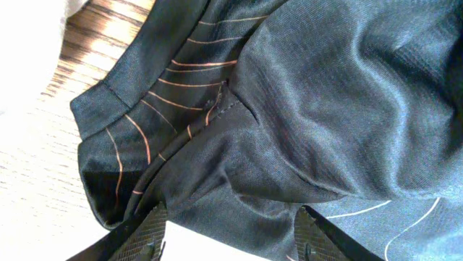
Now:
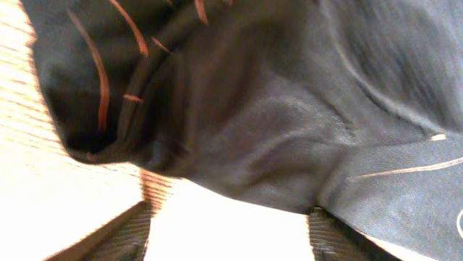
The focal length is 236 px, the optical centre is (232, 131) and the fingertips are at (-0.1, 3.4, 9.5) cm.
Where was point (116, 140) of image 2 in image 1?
[126, 209]
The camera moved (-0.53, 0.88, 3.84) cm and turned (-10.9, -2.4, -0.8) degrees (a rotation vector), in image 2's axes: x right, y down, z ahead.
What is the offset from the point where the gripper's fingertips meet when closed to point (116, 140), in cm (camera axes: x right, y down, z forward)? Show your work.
In image 1: (126, 209)
Lens distortion: small
Without the rotation = (126, 209) rotated by (10.9, 2.4, 0.8) degrees = (141, 159)
Parallax in x = 141 − 116 = 25 px
Pixels from centre = 141 − 232 = -91 px
Depth = (focal length × move right − pixels from centre × move ahead) ÷ parallax = (236 × (-0.53) − (-91) × 3.84) ÷ 25 = (-125.08 − (-349.44)) ÷ 25 = 224.36 ÷ 25 = 9.0 cm
Right of the camera = (x − centre x) × depth ÷ focal length = (116 − 232) × 9.0 ÷ 236 = -4.4 cm
Down from the camera = (y − centre y) × depth ÷ focal length = (140 − 131) × 9.0 ÷ 236 = 0.3 cm
Offset = (right, down, depth) − fingertips = (-4.4, 0.3, 9.0) − (-0.1, 3.4, 9.5) = (-4.3, -3.1, -0.5) cm
Is that point where the fingertips would close? no
